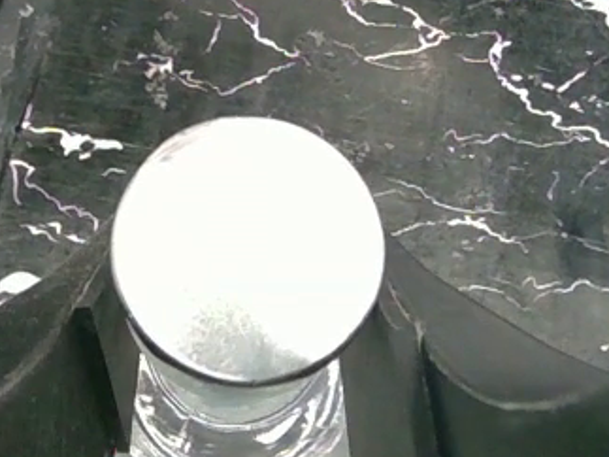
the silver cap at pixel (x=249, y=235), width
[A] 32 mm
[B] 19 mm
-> A
